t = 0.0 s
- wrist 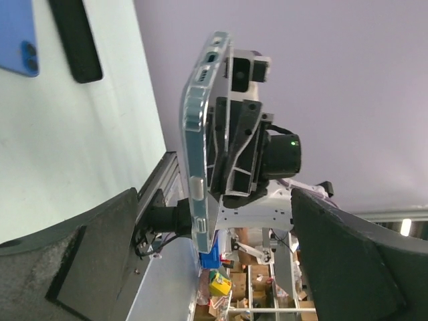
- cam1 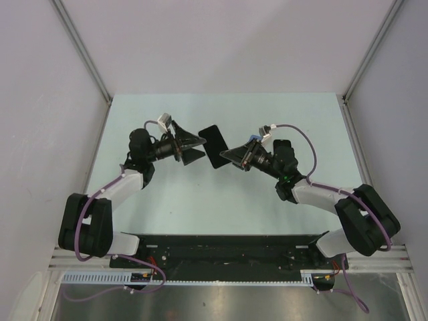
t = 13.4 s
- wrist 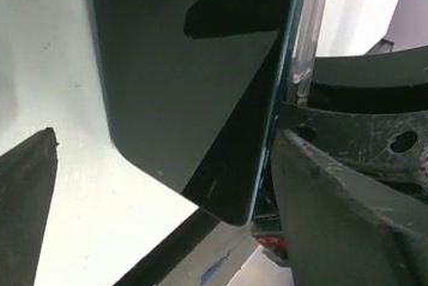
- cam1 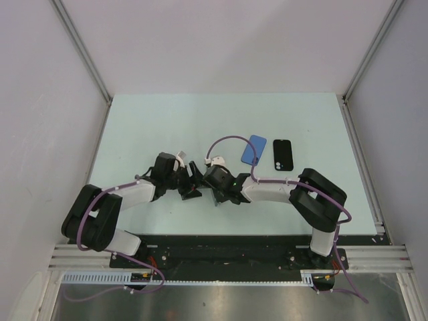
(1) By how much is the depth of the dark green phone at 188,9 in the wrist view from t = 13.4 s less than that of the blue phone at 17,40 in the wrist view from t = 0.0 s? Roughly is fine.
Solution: 161 mm
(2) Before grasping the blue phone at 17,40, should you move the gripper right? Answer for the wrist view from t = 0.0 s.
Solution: nope
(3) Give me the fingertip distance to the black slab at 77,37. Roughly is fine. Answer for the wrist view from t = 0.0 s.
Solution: ~394 mm
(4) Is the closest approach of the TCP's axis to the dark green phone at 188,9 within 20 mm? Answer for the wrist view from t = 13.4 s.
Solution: nope
